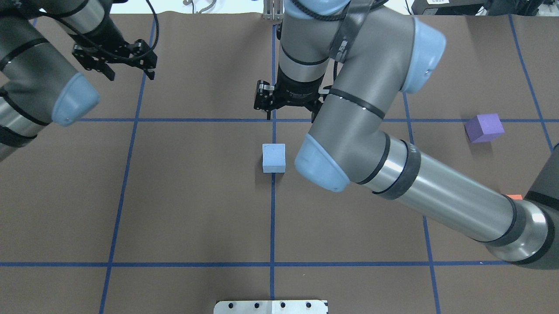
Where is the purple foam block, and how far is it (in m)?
(482, 127), 0.835 m
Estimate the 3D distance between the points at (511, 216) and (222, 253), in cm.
59.9
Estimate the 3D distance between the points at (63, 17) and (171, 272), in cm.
57.4
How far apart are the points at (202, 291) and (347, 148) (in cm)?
57.1
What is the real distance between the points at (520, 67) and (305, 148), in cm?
99.1
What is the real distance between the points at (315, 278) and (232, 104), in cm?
53.8
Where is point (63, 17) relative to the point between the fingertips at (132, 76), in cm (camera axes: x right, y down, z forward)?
-0.5, -3.5, -21.0
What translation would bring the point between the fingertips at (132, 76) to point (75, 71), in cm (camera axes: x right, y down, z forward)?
2.6, 5.4, -22.7
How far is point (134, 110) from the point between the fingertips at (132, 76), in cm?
24.5
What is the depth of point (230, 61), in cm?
97.3
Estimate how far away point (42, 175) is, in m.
0.827
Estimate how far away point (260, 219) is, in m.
0.795
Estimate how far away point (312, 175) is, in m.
0.365
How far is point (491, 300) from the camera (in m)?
0.736
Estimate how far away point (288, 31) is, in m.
0.382
